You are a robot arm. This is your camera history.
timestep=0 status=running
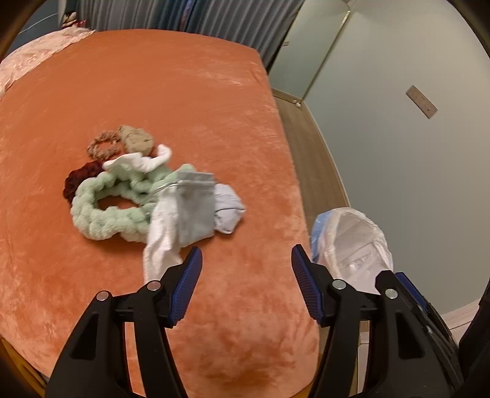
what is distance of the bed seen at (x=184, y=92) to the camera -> about 46.6 cm
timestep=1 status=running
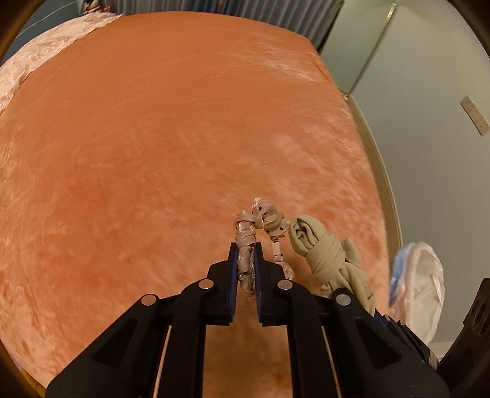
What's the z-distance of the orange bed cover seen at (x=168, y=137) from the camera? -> about 26.3 cm
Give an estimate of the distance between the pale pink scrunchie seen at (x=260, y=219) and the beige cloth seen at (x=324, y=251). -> about 5.3 cm
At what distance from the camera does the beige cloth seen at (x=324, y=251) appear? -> about 12.4 cm
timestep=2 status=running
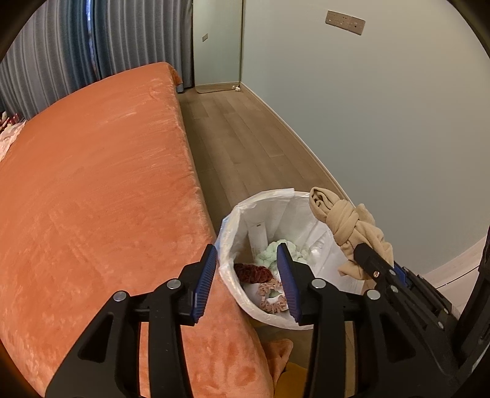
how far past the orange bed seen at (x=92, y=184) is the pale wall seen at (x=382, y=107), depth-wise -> about 23.2 cm
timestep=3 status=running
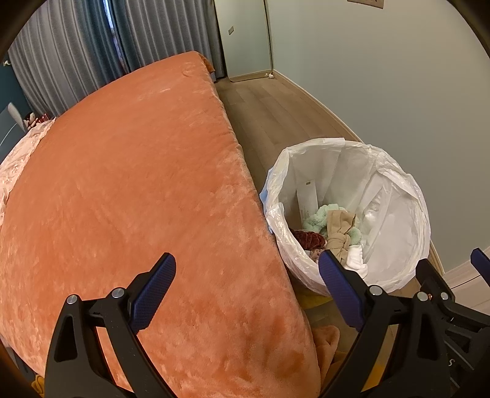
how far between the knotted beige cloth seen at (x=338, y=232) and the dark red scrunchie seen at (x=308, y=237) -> about 5.7 cm
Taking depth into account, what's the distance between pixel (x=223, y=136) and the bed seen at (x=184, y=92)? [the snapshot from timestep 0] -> about 21.8 cm
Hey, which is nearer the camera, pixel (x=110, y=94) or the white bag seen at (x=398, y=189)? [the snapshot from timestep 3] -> the white bag seen at (x=398, y=189)
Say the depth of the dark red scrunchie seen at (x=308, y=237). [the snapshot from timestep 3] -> about 30.6 cm
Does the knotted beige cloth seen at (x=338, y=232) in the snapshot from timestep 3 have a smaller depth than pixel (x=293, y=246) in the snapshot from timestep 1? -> nope
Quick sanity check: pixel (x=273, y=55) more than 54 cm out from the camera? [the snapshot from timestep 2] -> yep
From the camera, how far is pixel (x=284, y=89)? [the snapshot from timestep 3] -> about 147.1 cm
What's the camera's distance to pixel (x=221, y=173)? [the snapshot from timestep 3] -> about 30.2 cm
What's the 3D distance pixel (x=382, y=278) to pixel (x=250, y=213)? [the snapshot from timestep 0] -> about 24.9 cm
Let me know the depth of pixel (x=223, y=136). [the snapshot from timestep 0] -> about 41.5 cm
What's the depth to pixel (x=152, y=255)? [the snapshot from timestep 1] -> about 18.9 cm
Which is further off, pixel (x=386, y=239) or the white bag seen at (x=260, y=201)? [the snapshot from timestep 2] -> pixel (x=386, y=239)
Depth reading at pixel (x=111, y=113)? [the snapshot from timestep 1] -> about 26.0 cm
